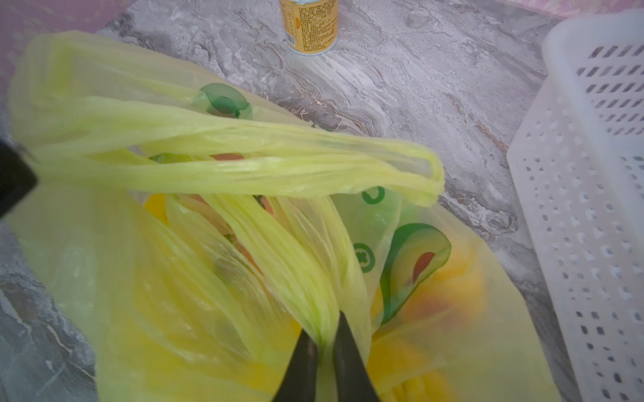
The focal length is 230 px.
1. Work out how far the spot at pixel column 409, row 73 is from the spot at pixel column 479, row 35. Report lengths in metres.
0.121 m.
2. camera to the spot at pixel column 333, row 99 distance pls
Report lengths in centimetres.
27.6 cm.
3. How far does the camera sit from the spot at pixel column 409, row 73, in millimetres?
286 mm.
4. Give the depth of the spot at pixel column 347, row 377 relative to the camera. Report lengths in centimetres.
6.2 cm.
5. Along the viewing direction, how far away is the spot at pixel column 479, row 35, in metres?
0.306 m.
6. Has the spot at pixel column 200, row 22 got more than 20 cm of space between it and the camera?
Yes.
